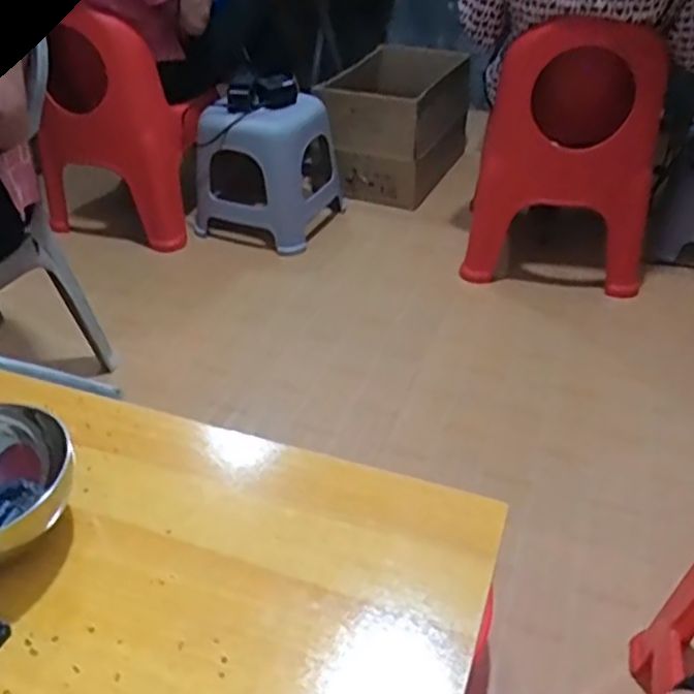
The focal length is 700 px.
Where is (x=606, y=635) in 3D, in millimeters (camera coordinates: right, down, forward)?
(334, 372, 902)

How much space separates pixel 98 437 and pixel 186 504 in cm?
9.4

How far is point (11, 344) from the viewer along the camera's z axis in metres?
1.407

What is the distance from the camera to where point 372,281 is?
1.533 meters

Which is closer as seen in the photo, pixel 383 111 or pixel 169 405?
pixel 169 405

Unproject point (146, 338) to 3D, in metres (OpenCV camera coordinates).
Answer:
(-0.406, -0.018, 1.415)

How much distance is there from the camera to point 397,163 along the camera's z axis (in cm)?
177.2

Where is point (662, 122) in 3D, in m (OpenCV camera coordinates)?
(0.651, -0.464, 1.447)

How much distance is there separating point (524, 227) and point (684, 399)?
1.796 ft

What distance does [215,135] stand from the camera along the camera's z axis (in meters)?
1.594

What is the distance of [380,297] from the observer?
148.5 cm

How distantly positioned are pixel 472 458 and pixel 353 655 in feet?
2.619

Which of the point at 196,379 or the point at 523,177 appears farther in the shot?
the point at 523,177

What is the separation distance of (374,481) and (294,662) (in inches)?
4.92

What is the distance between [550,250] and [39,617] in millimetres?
1445

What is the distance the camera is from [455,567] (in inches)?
15.92

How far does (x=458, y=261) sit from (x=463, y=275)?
34 millimetres

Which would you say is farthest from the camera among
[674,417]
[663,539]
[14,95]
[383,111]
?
[383,111]

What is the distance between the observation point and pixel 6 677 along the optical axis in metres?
0.358

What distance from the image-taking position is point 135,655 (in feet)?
1.200

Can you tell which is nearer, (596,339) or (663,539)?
(663,539)

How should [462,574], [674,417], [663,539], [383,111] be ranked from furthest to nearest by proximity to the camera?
[383,111] > [674,417] > [663,539] > [462,574]

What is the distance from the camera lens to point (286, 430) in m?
1.221
